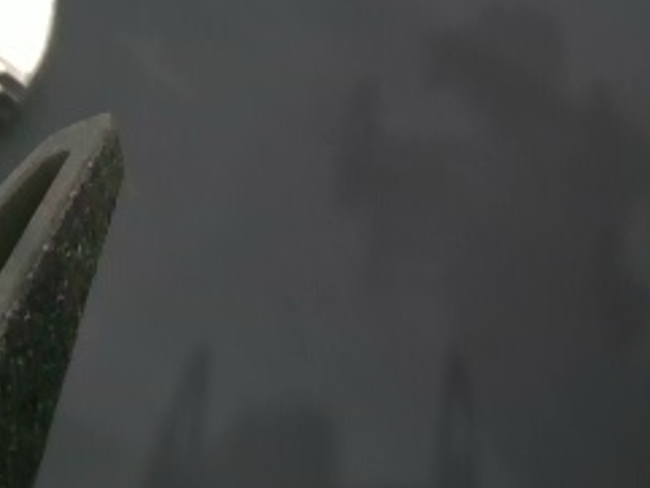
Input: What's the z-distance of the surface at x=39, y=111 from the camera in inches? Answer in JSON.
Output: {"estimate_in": 14.8}
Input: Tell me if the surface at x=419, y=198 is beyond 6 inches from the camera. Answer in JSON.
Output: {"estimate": true}
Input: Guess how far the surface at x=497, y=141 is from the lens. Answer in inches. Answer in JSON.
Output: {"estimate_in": 15.0}
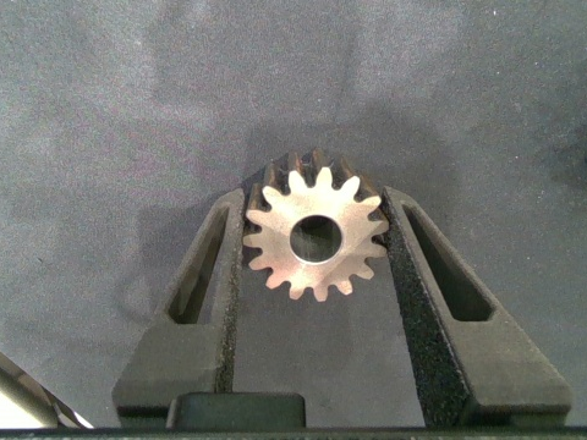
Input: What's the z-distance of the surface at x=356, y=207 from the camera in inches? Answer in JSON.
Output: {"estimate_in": 4.4}
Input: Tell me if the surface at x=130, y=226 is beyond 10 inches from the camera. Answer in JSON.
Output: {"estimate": false}
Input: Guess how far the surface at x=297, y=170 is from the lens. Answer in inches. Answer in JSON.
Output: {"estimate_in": 4.4}
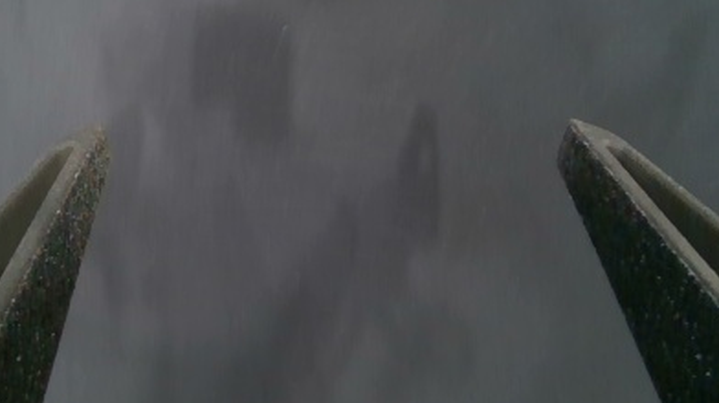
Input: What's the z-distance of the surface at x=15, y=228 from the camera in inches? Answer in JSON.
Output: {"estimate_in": 3.5}
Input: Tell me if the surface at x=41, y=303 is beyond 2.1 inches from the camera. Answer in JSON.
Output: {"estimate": true}
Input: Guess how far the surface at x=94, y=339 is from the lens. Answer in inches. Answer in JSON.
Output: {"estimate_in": 8.2}
